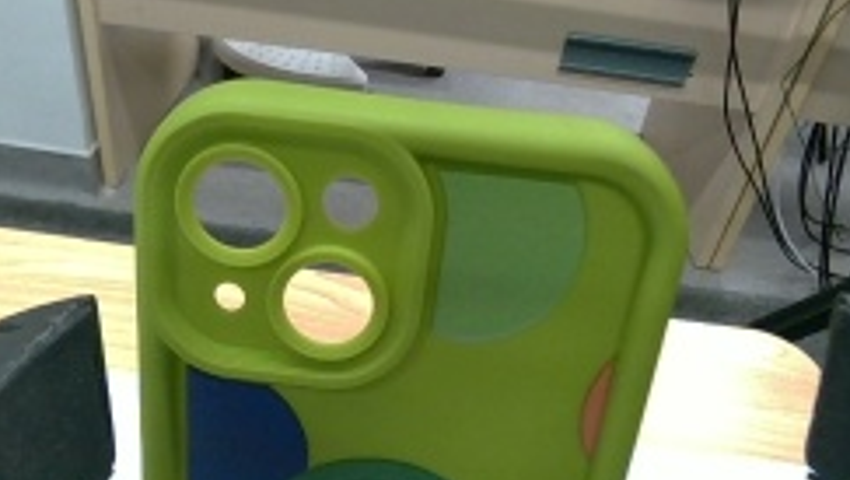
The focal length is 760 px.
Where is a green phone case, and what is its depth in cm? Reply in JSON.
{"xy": [407, 418], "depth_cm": 11.6}
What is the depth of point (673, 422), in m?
0.297
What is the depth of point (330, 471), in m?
0.121
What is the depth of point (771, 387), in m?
0.325
